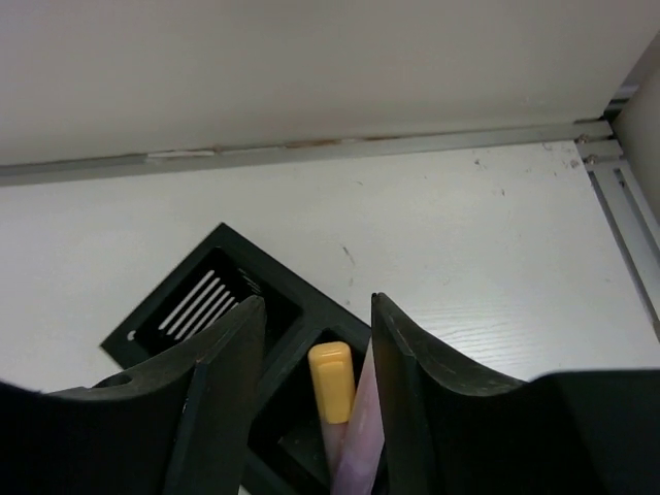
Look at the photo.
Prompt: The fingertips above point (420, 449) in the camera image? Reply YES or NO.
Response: YES

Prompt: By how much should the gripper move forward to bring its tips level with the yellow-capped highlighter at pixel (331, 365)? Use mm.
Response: 12

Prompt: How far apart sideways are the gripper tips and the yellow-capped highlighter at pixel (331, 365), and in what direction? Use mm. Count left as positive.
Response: -5

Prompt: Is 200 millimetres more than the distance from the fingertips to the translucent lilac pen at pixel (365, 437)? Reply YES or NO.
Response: YES

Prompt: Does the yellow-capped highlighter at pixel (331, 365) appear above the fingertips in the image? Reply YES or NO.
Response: NO

